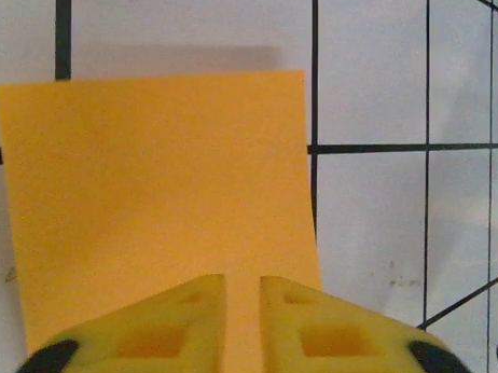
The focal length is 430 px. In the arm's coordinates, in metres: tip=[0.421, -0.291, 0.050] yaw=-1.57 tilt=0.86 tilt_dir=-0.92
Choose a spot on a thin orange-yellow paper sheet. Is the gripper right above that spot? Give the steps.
Thin orange-yellow paper sheet: pixel (154, 183)
Spot straight below the gripper: (150, 262)
Gap right in the image ≈ 0.000 m
Gap up in the image ≈ 0.022 m
Image right, in the arm's axes = (cos(yaw), sin(yaw)) = (cos(-1.57), sin(-1.57)) = (0.001, -1.000)
Image up, in the arm's axes = (-sin(yaw), cos(yaw)) = (1.000, 0.001)
Move = gap right × image right + gap up × image up = 0.000 × (0.001, -1.000) + 0.022 × (1.000, 0.001) = (0.022, 0.000) m
Target = tip + move = (0.421, -0.291) + (0.022, 0.000) = (0.443, -0.291) m
Length of the move = √(0.022² + 0.000²) = 0.022 m
Lined up (within 0.02 m)? 0.022 ≥ 0.02, so no
